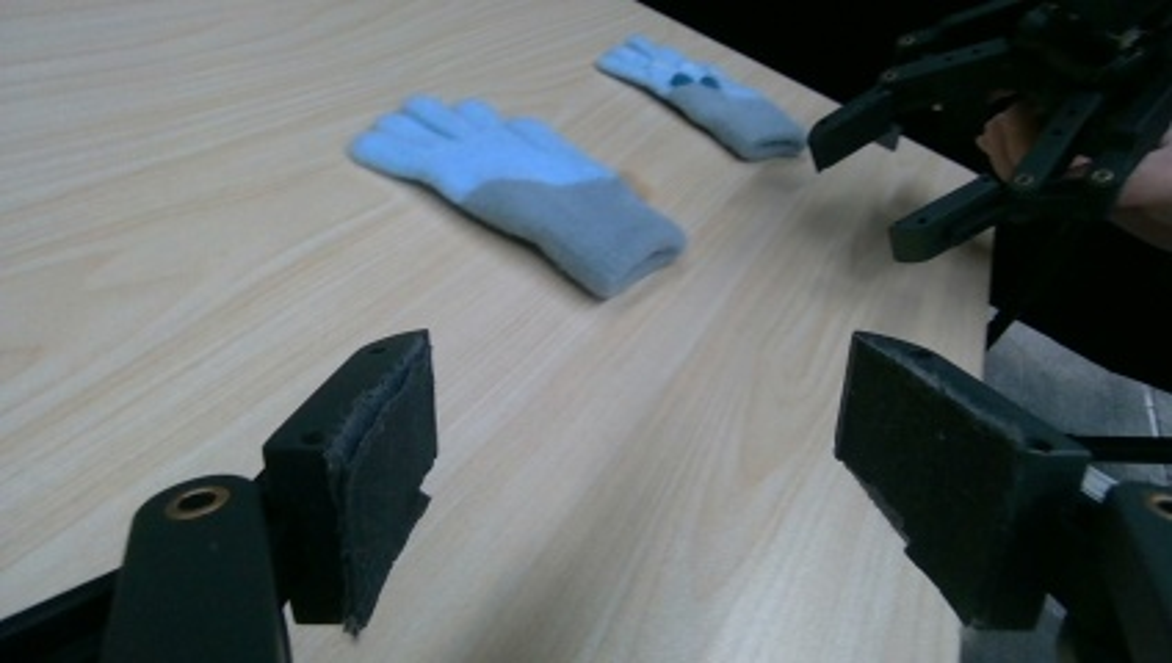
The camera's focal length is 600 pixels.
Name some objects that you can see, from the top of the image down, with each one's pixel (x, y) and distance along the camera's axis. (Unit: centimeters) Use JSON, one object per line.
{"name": "blue and gray glove", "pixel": [747, 122], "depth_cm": 32.9}
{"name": "blue and gray glove", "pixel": [518, 178], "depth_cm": 23.5}

